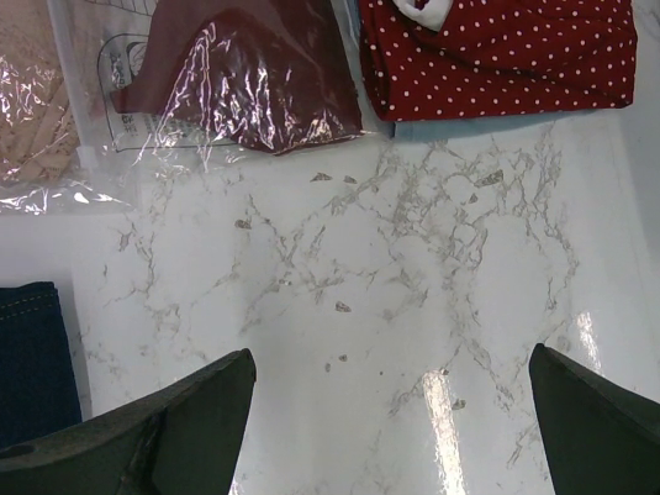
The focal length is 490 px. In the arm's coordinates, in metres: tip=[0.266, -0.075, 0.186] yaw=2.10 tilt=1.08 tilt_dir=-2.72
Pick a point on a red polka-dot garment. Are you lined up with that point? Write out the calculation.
Red polka-dot garment: at (500, 49)
Where the gripper would land if lowered vertically: (337, 376)
Error right in the image ~ 0.099 m
Error up in the image ~ 0.214 m
Image right, in the arm's axes = (cos(yaw), sin(yaw)) = (cos(2.10), sin(2.10)) = (-0.505, 0.863)
Image up, in the arm's axes = (-sin(yaw), cos(yaw)) = (-0.863, -0.505)
Move = error right * image right + error up * image up = 0.099 * (-0.505, 0.863) + 0.214 * (-0.863, -0.505) = (-0.235, -0.023) m
Target = tip + move = (0.266, -0.075) + (-0.235, -0.023) = (0.031, -0.098) m
Distance to move = sqrt((-0.235)**2 + (-0.023)**2) = 0.236 m
Lined up (within 0.02 m)? 0.236 >= 0.02, so no
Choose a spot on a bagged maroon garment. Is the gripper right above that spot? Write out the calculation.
Bagged maroon garment: at (242, 74)
Where the gripper would land if lowered vertically: (337, 376)
Error right in the image ~ -0.068 m
Error up in the image ~ 0.187 m
Image right, in the arm's axes = (cos(yaw), sin(yaw)) = (cos(2.10), sin(2.10)) = (-0.505, 0.863)
Image up, in the arm's axes = (-sin(yaw), cos(yaw)) = (-0.863, -0.505)
Move = error right * image right + error up * image up = -0.068 * (-0.505, 0.863) + 0.187 * (-0.863, -0.505) = (-0.127, -0.153) m
Target = tip + move = (0.266, -0.075) + (-0.127, -0.153) = (0.139, -0.228) m
Distance to move = sqrt((-0.127)**2 + (-0.153)**2) = 0.199 m
Lined up (within 0.02 m)? 0.199 >= 0.02, so no
